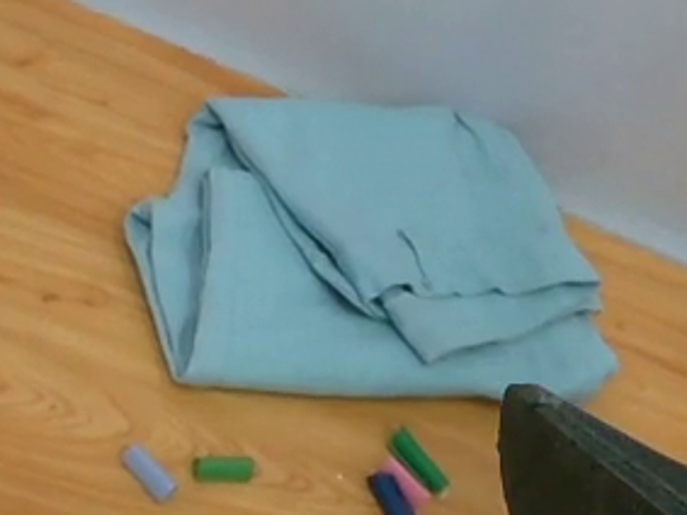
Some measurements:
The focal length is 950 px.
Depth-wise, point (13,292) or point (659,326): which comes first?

point (13,292)

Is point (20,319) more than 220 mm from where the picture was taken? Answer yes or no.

yes

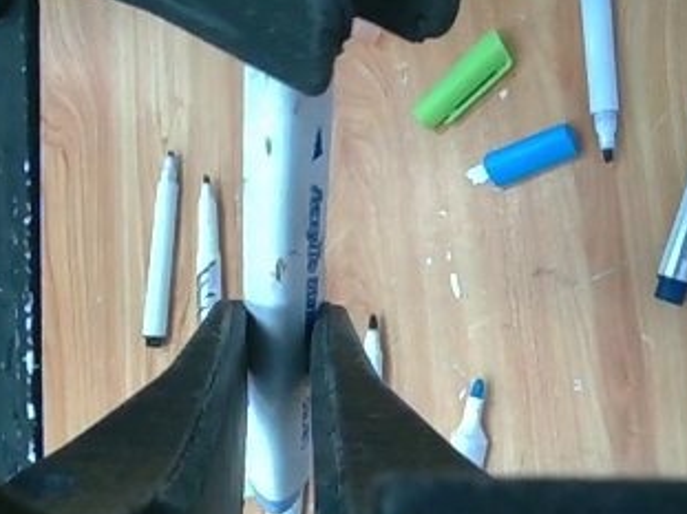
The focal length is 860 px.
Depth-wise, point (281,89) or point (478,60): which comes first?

point (281,89)

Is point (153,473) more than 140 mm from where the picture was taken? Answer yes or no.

no

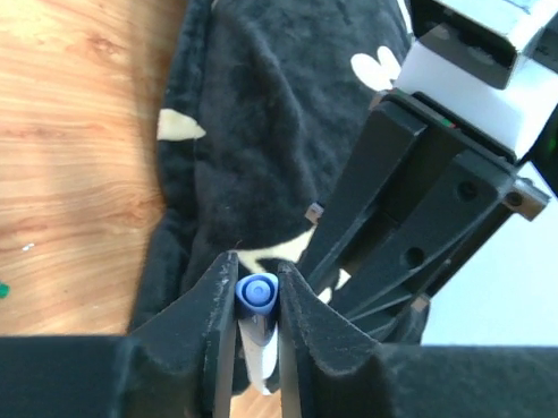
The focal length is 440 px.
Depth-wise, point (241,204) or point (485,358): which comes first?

point (485,358)

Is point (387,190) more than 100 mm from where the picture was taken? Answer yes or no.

yes

